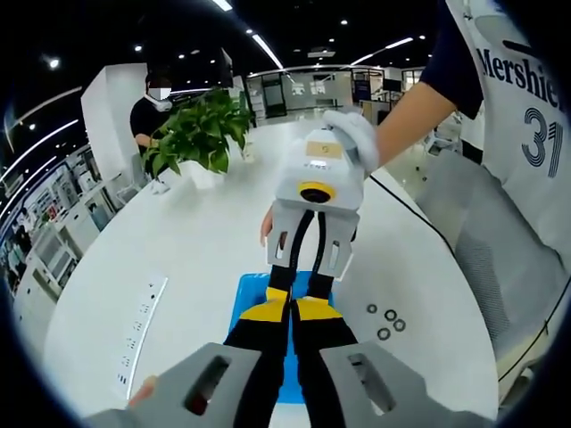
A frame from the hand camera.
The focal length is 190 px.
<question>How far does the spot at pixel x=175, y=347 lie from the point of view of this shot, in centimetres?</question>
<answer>Close to 19.9 centimetres.</answer>
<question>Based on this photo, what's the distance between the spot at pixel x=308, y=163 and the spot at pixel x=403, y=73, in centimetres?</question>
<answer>Around 659.7 centimetres, point to point.</answer>
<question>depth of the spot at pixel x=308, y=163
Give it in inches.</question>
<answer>Somewhere near 4.9 inches.</answer>
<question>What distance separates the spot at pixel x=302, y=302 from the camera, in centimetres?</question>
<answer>I'd say 11.1 centimetres.</answer>
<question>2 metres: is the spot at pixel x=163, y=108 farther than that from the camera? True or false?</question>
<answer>false</answer>
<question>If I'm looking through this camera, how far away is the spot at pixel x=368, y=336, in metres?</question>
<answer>The spot at pixel x=368, y=336 sits about 0.193 metres away.</answer>
